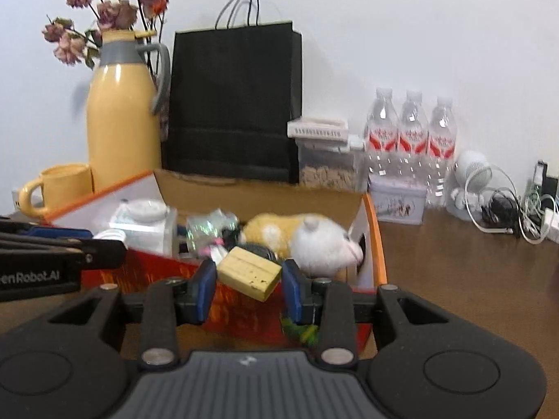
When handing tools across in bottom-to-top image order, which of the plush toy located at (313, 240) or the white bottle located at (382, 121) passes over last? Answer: The white bottle.
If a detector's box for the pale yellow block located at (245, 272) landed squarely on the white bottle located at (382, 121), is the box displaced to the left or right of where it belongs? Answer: Right.
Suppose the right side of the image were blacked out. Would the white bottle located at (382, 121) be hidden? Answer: Yes.
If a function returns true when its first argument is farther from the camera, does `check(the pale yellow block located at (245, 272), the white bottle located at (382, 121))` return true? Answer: No.
